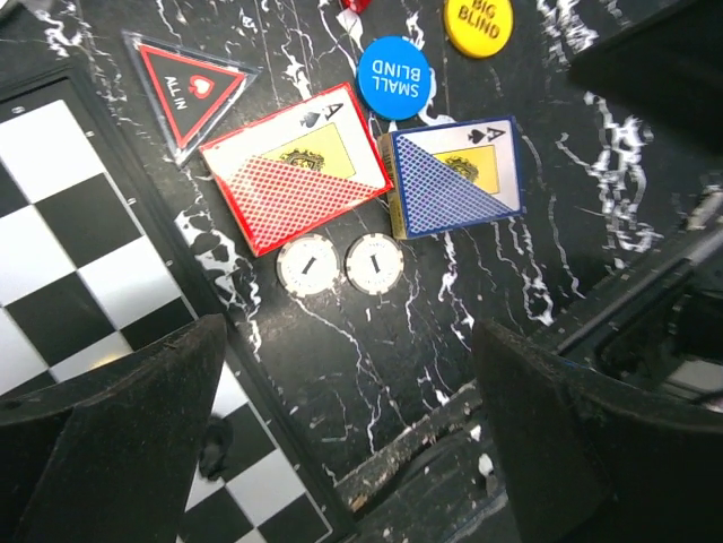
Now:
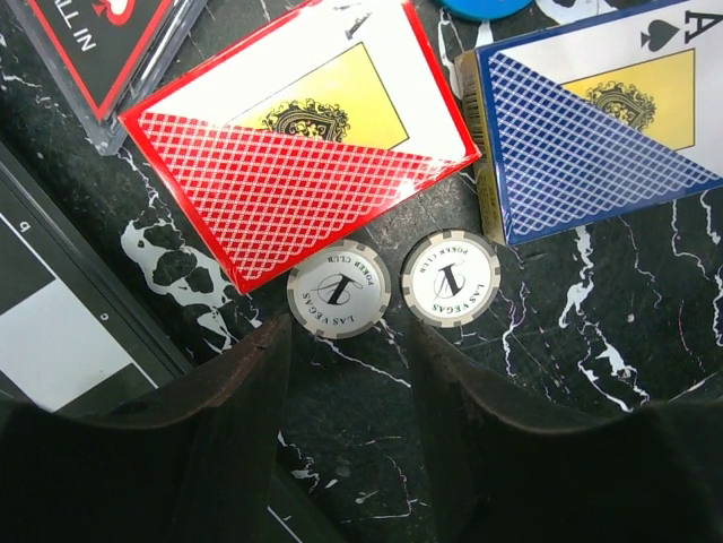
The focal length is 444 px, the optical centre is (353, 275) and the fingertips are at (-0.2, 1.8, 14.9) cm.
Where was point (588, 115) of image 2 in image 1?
[446, 171]
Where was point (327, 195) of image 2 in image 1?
[310, 200]
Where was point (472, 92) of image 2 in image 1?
[387, 154]
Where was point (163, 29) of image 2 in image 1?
[224, 104]
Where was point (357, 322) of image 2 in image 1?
[318, 288]
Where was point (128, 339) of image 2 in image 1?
[182, 279]
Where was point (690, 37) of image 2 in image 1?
[491, 139]
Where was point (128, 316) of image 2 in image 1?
[183, 265]
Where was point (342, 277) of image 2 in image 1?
[311, 257]
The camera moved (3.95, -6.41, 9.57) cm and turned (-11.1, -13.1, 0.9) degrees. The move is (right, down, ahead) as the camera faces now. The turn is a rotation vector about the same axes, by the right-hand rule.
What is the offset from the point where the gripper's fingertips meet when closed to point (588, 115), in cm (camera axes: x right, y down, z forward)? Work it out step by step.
Match in image 1: (446, 171)
Lens distortion: small
Without the rotation = (446, 171) rotated by (11.1, 13.1, -0.9) degrees = (568, 59)
Shift in y = 59 − 115 = -56 px
Pixels from centre = 59 − 275 = -216 px
Depth = (focal length × move down − pixels from centre × move ahead) ÷ shift = (444 × (-6.41) − (-216) × 9.57) ÷ (-56) = (-2846.04 − (-2067.12)) ÷ (-56) = -778.92 ÷ (-56) = 13.9 cm
Right of the camera = (x − centre x) × depth ÷ focal length = (588 − 353) × 13.9 ÷ 444 = 7.4 cm
Down from the camera = (y − centre y) × depth ÷ focal length = (115 − 275) × 13.9 ÷ 444 = -5.0 cm
Offset = (right, down, depth) − fingertips = (7.4, -5.0, 13.9) − (-0.2, 1.8, 14.9) = (7.6, -6.8, -1.0) cm
Between the fingers? no
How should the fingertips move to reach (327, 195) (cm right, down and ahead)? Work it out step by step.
Match in image 1: (310, 200)
Lens distortion: small
Without the rotation = (310, 200) rotated by (11.1, 13.1, -0.9) degrees = (411, 106)
Shift in y = 106 − 195 = -89 px
Pixels from centre = 106 − 275 = -169 px
Depth = (focal length × move down − pixels from centre × move ahead) ÷ shift = (444 × (-6.41) − (-169) × 9.57) ÷ (-89) = (-2846.04 − (-1617.33)) ÷ (-89) = -1228.71 ÷ (-89) = 13.8 cm
Right of the camera = (x − centre x) × depth ÷ focal length = (327 − 353) × 13.8 ÷ 444 = -0.8 cm
Down from the camera = (y − centre y) × depth ÷ focal length = (195 − 275) × 13.8 ÷ 444 = -2.5 cm
Offset = (right, down, depth) − fingertips = (-0.8, -2.5, 13.8) − (-0.2, 1.8, 14.9) = (-0.6, -4.3, -1.1) cm
Between the fingers? no
